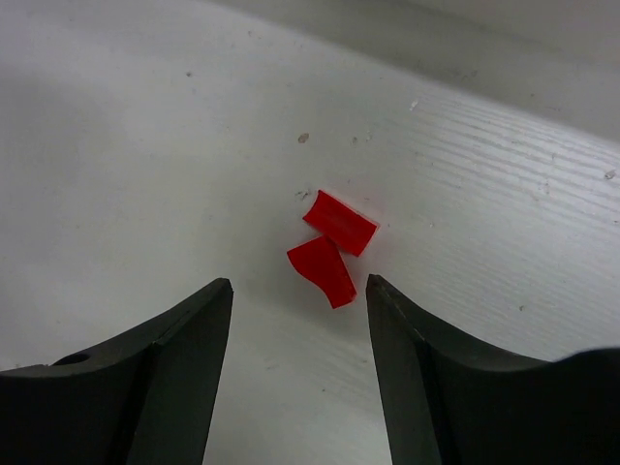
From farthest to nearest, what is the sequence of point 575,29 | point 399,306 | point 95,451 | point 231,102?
1. point 231,102
2. point 575,29
3. point 399,306
4. point 95,451

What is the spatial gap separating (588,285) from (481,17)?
4.70 inches

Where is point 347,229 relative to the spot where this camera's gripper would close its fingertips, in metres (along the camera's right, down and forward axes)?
(0.021, -0.022, 0.020)

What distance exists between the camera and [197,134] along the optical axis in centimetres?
19.5

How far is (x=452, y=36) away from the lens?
163mm

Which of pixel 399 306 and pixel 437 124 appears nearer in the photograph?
pixel 399 306

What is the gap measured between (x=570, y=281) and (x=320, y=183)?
0.12 m

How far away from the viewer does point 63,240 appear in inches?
8.70

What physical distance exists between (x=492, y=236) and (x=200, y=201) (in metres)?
0.14

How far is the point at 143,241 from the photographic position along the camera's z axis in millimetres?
207

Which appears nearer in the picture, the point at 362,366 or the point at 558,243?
the point at 558,243

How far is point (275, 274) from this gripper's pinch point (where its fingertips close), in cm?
4.3

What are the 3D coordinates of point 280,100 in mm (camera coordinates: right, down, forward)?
(-15, -65, 183)

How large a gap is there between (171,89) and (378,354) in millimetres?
165

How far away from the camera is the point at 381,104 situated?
17.2 cm

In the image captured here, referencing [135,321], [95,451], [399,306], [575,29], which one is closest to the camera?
[95,451]

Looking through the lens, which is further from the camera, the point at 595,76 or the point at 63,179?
the point at 63,179

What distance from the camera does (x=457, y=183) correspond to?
167 mm

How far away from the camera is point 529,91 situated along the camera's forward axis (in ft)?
0.52

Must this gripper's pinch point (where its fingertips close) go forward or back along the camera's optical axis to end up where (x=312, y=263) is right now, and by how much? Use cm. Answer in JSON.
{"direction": "forward", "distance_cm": 2.4}

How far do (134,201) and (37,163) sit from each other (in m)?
0.07

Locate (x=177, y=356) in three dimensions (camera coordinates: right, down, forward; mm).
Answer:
(-32, 29, 91)

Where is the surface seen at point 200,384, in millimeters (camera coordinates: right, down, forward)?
(-32, 42, 108)

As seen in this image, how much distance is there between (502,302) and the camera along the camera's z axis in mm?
165

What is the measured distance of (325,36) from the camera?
0.18m

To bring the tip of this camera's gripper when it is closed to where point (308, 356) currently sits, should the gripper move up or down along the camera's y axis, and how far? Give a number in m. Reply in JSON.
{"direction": "down", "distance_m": 0.041}

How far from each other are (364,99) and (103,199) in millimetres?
151
